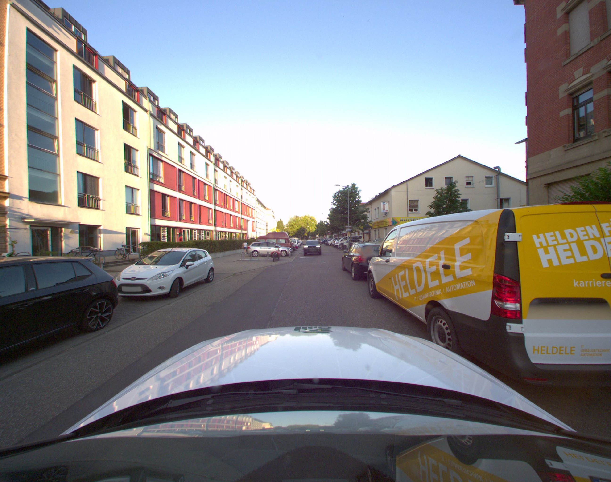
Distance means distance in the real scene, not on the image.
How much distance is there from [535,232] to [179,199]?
1248 inches

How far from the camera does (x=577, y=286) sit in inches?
78.9

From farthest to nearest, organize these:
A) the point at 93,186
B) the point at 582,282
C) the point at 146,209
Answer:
the point at 146,209
the point at 93,186
the point at 582,282

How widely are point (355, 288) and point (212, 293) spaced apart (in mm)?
4577

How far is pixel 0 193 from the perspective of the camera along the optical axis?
11414mm

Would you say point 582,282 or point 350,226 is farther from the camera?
point 350,226

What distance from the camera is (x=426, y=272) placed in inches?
125

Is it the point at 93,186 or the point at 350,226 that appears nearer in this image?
the point at 93,186

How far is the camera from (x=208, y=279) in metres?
9.38

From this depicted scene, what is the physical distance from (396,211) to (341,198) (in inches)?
291

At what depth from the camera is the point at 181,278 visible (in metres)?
7.46

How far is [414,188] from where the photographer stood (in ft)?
97.7

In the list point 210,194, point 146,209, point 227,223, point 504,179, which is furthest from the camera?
point 227,223

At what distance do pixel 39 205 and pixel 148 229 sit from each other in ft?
29.2

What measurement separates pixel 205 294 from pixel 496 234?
748 centimetres

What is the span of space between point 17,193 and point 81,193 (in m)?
3.63

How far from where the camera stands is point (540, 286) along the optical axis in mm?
2006

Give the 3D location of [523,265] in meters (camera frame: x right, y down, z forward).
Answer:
(1.94, 0.23, 2.07)

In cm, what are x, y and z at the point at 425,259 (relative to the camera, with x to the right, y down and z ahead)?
(163, 28, 323)

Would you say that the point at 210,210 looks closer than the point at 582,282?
No

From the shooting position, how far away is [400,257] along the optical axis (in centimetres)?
412

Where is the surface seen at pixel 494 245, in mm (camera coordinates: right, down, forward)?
(1703, 52, 2111)

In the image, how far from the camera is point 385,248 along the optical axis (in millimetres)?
5234
